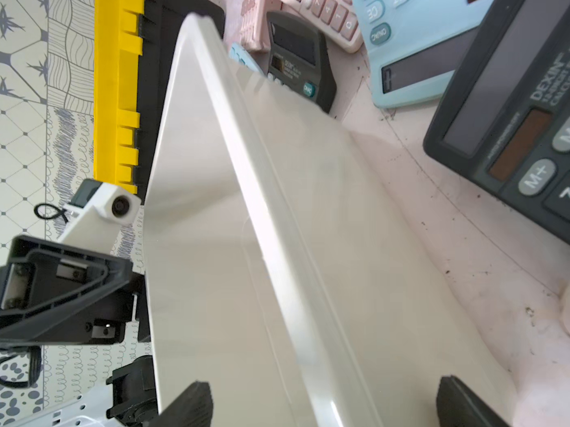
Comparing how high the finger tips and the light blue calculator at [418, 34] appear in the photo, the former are lower.
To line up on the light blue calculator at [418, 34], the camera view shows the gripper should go up.
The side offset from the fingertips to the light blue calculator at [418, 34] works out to 0.065 m to the right.
